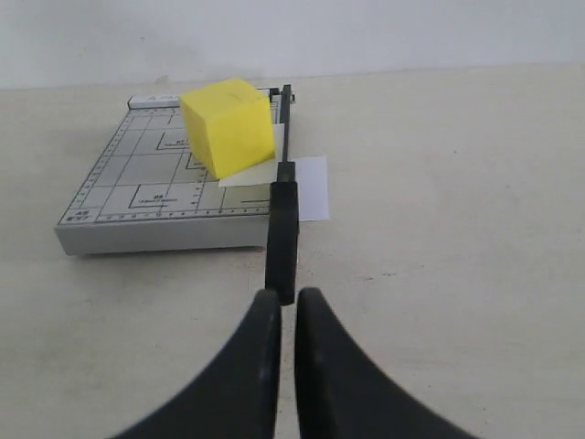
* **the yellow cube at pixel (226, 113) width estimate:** 78 millimetres
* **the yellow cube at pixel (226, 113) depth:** 374 millimetres
